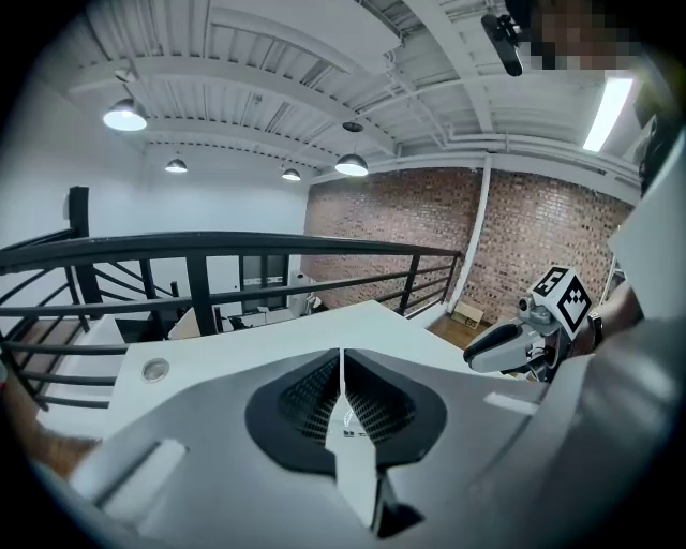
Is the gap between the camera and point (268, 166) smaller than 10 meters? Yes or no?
yes

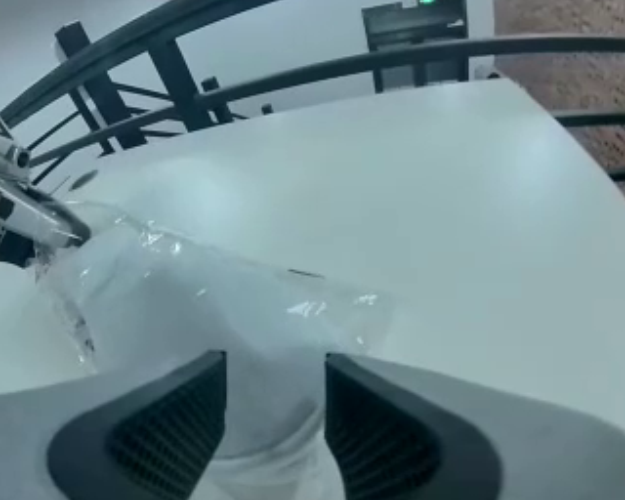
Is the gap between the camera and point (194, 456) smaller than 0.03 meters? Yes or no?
no

